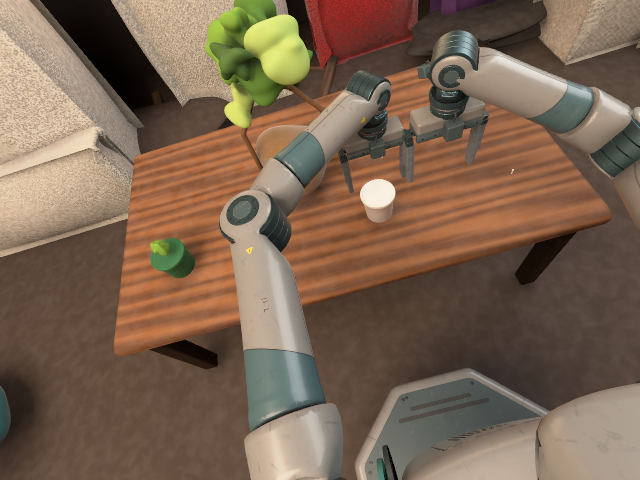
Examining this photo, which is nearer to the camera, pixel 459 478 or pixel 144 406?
pixel 459 478

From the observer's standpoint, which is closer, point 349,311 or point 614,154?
point 614,154

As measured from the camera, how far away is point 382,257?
0.940 meters

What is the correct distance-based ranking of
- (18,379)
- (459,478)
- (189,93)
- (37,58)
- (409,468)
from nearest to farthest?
(459,478)
(409,468)
(37,58)
(18,379)
(189,93)

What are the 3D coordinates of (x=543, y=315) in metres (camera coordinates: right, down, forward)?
(0.809, 0.273, 1.248)

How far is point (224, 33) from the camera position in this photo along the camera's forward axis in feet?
2.319

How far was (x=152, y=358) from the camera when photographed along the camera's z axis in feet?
4.842

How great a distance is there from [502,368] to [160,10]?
213.8 cm

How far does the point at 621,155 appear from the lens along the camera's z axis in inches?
22.01

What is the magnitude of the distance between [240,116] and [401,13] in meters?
1.698

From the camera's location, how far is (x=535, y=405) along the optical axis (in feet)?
2.992

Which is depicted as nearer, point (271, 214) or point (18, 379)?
point (271, 214)

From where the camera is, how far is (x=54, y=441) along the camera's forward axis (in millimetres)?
1386

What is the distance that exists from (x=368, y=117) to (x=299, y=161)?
16.5 centimetres

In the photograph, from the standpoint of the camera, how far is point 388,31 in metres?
2.079

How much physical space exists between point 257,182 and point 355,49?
76.35 inches

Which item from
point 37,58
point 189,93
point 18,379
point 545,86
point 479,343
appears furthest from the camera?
point 189,93

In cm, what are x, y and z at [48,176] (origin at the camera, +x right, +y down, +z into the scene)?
(-123.3, -28.8, 156.7)

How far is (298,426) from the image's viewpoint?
374 millimetres

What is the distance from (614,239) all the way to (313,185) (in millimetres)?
1209

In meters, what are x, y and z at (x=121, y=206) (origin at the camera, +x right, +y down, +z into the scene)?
(-1.050, -0.177, 1.825)

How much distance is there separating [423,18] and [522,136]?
59.33 inches

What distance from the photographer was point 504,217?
92.5 centimetres
